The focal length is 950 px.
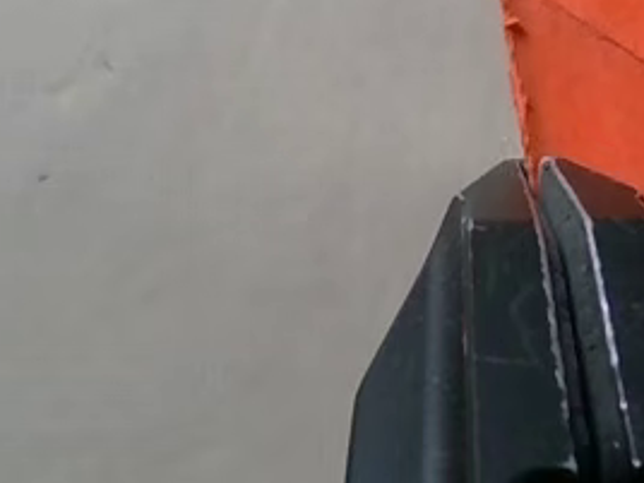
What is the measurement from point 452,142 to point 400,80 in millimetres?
11

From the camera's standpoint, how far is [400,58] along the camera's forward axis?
11.3 cm

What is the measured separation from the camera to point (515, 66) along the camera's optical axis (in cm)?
11.1

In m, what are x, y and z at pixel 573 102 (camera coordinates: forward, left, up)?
(0.108, -0.029, 0.016)

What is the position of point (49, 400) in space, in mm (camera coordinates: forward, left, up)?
(99, 26, -15)

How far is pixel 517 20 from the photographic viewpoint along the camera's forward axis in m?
0.11

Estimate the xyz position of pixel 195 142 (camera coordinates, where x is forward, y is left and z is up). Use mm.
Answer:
(111, 14, 11)

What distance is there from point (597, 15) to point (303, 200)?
43 millimetres

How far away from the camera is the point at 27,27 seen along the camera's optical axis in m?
0.12

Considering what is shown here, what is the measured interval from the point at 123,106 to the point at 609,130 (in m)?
0.06

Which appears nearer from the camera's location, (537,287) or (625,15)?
(537,287)

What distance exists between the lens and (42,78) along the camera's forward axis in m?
0.12

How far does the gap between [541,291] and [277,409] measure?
37 mm

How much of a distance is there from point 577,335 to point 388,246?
39mm

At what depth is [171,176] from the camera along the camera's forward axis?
0.11 m

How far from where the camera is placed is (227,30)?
0.12 m

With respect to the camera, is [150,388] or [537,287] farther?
[150,388]

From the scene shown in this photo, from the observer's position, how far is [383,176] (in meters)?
0.11

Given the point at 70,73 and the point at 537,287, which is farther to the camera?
the point at 70,73

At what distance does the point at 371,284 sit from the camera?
0.10 meters
